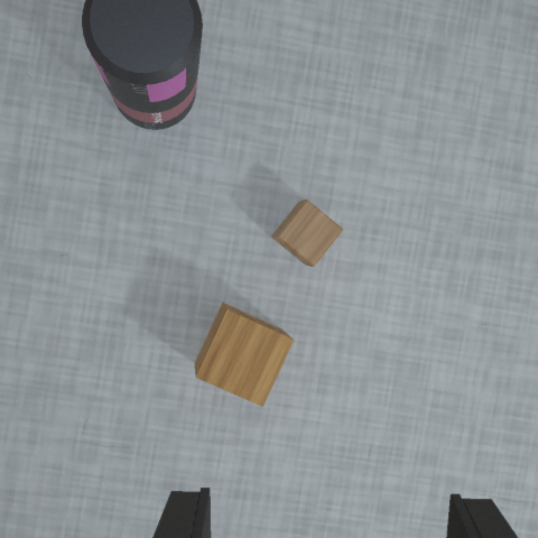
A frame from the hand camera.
Q: Give me the in-plane correction for aiming the gripper at the can.
A) right by 6.8 cm, down by 9.3 cm
B) left by 6.8 cm, down by 9.3 cm
C) right by 6.8 cm, up by 9.3 cm
D) left by 6.8 cm, up by 9.3 cm
A: D
Q: How far away along the pointing direction is the can from the gripper fingertips?
A) 11.7 cm
B) 19.4 cm
A: B
Q: how much sideways and how much vertical for the gripper to target the spot at (417,167)
A) left by 8.4 cm, down by 3.0 cm
B) right by 8.4 cm, up by 3.0 cm
C) right by 8.4 cm, down by 3.0 cm
D) left by 8.4 cm, up by 3.0 cm
A: B
Q: Left/right offset of the block located at (242,354) with respect to the end effector?
A) left by 3.0 cm
B) right by 3.0 cm
A: A
Q: what is distance of the block located at (307,233) to the camera
A) 23.1 cm
B) 13.2 cm
C) 70.8 cm
D) 40.4 cm
A: D
Q: How far forward must the end effector still travel before its fingertips come level with the block located at (242,354)?
A) 25.7 cm
B) 53.7 cm
A: A
Q: Give the depth of the spot at (417,167) relative to the camera.
A) 44.1 cm
B) 20.5 cm
C) 4.5 cm
D) 9.6 cm
A: A
